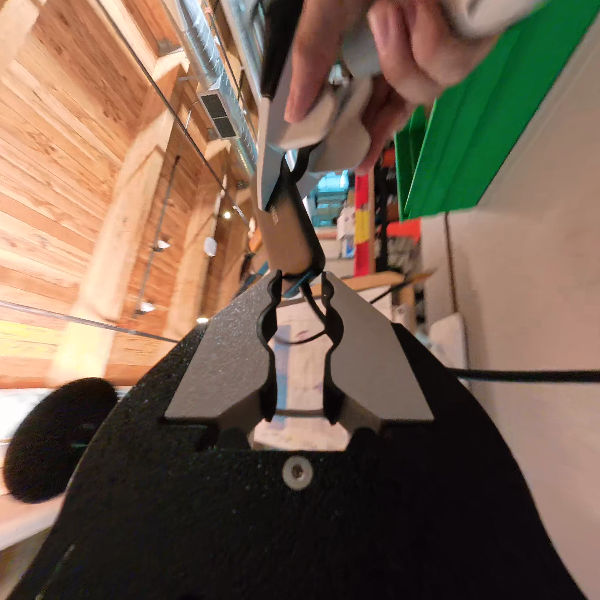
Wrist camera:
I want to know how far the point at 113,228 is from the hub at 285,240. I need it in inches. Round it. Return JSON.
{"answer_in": 125}
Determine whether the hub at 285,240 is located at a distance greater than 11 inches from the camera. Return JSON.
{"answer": false}
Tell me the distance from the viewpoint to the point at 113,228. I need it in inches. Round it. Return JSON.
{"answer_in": 102}
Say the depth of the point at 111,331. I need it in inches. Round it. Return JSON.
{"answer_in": 92}
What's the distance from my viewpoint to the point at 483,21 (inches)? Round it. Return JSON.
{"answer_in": 4}
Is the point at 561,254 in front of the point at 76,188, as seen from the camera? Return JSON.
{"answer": true}
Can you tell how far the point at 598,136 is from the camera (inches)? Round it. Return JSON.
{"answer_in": 7}
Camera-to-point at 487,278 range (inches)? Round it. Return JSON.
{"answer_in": 13}
